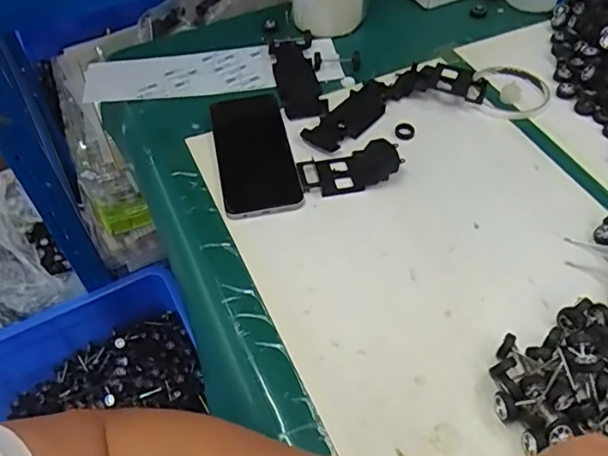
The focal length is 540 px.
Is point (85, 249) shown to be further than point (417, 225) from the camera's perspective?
Yes

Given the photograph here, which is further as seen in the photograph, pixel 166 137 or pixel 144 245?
pixel 144 245

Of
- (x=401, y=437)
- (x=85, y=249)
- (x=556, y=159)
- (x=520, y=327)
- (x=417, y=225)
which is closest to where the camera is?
(x=401, y=437)

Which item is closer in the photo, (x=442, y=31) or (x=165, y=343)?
(x=442, y=31)

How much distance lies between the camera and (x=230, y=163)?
0.53 m

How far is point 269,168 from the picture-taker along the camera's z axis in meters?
0.51

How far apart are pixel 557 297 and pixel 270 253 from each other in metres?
0.24

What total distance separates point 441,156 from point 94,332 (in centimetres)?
76.0

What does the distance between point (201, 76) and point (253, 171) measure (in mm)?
187

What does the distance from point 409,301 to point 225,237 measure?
16.9 cm

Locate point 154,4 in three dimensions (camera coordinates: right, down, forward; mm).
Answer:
(-253, -378, 897)

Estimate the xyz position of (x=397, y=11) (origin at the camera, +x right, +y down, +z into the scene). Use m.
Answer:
(0.121, -0.282, 0.705)

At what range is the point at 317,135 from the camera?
555 millimetres

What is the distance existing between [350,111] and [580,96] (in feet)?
0.80

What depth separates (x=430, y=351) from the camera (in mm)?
415

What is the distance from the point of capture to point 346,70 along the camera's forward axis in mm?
618

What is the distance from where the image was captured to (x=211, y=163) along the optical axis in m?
0.53

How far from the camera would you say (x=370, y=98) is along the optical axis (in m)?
0.58

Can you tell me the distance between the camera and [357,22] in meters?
0.67

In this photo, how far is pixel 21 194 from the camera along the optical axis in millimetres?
1149

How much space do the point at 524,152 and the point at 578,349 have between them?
0.22 metres

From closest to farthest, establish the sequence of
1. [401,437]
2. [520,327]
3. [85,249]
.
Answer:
1. [401,437]
2. [520,327]
3. [85,249]

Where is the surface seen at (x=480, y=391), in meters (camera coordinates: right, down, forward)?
(0.129, 0.119, 0.398)
